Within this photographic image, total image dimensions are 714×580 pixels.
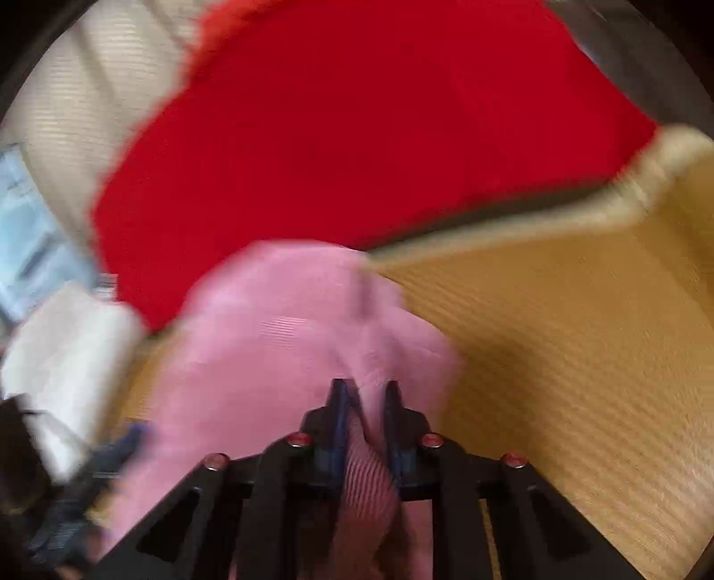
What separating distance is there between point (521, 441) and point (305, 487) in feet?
0.42

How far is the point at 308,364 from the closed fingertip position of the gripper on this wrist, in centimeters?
3.4

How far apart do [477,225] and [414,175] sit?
99mm

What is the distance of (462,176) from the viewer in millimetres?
285

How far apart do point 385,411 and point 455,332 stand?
0.406 feet

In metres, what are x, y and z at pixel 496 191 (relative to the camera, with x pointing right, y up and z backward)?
(0.165, 0.148, -0.282)

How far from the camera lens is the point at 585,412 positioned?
117 mm

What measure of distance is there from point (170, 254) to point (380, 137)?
0.44 metres

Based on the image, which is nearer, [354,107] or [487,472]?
[487,472]

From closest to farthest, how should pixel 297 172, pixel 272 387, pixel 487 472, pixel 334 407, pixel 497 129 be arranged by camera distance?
pixel 487 472 < pixel 334 407 < pixel 272 387 < pixel 497 129 < pixel 297 172

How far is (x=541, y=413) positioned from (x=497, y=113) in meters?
0.34

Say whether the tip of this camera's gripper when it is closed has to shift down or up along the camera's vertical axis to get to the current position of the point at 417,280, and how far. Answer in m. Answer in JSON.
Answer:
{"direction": "up", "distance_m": 0.067}

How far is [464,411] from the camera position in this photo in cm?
15.6

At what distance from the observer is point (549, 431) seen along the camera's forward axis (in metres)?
0.12

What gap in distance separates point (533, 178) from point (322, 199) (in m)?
0.28

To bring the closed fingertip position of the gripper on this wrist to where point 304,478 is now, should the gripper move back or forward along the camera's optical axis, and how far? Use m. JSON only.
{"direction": "back", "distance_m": 0.065}

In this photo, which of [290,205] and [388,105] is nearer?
[388,105]

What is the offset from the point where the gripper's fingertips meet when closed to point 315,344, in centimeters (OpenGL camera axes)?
(-2.6, 1.9, -2.1)

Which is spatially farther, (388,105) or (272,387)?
(388,105)

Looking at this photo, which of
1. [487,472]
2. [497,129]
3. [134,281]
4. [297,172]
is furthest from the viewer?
[134,281]

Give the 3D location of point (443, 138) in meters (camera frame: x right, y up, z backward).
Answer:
(0.101, 0.213, -0.276)

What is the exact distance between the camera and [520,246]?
0.23 metres

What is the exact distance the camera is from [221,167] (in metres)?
0.37

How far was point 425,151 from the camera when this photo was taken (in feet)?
0.95

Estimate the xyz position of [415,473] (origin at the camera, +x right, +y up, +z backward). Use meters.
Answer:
(0.015, -0.044, -0.066)

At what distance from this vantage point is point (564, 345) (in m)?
0.15

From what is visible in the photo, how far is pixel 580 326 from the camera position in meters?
0.15
